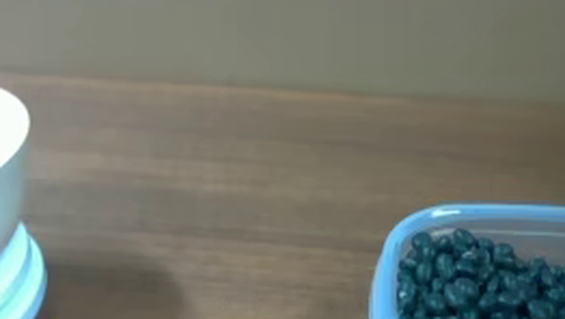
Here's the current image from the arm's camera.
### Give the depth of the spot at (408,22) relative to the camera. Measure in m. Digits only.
0.599

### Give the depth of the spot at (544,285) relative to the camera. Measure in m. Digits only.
0.307

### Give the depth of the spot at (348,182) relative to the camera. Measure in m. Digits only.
0.502

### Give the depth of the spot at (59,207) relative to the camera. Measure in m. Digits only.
0.485

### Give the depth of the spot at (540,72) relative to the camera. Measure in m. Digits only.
0.597

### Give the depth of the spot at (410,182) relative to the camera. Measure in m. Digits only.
0.499

